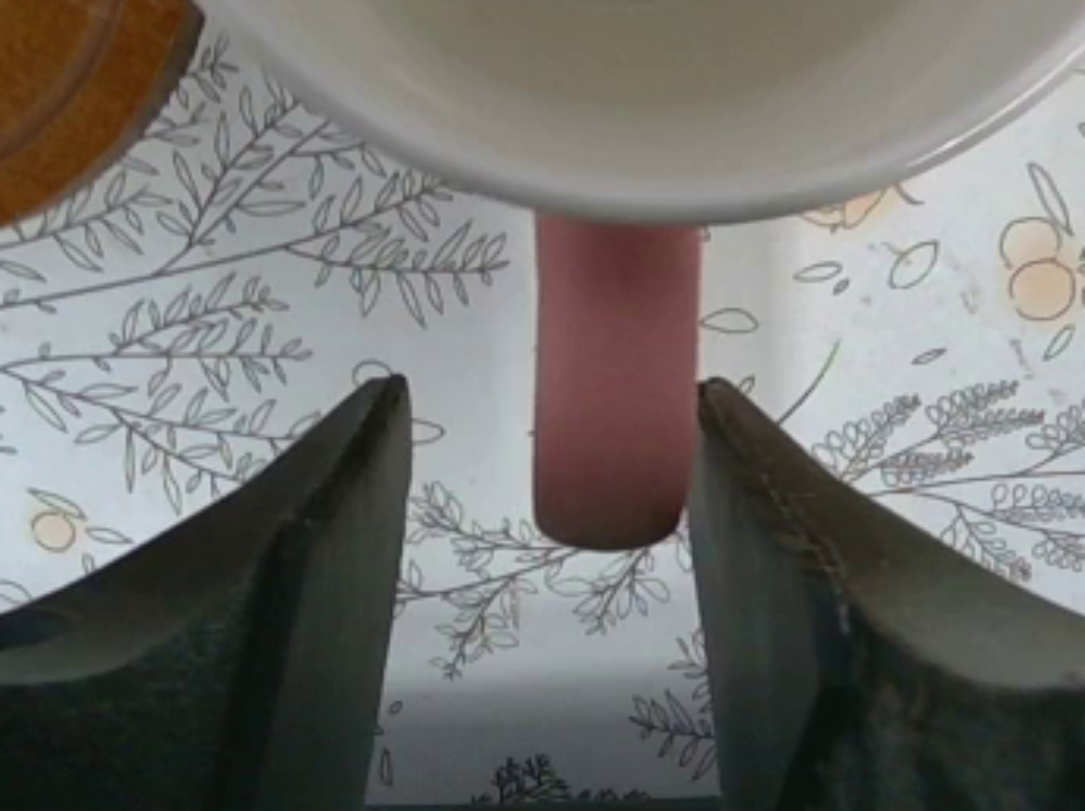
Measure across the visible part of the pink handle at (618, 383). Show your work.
Physical size ≈ 1.4 cm
Edge pixels: (535, 382), (693, 385)
Apparent size = √((693 − 535)² + (385 − 382)²) = 158 px
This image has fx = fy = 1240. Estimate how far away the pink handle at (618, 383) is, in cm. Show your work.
Distance = focal length × physical size / apparent size = 1240 × 1.4 / 158 = 11.0 cm
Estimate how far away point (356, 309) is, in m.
0.201
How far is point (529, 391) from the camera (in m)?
0.203
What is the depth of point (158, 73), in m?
0.183
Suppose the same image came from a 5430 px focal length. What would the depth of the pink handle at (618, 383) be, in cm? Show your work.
Distance = focal length × physical size / apparent size = 5430 × 1.4 / 158 = 48.1 cm
